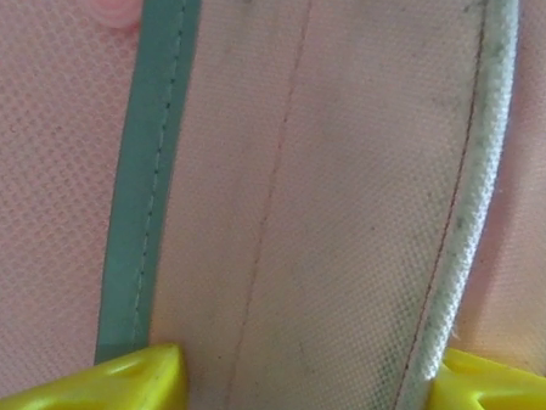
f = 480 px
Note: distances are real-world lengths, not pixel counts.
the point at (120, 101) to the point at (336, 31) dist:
42 millimeters.
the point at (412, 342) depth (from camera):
75 millimeters.
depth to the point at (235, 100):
85 millimeters.
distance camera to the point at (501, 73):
68 millimeters.
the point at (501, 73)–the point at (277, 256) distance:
47 millimeters.
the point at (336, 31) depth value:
78 millimeters.
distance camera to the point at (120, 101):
90 millimeters.
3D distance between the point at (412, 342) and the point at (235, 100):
50 millimeters.
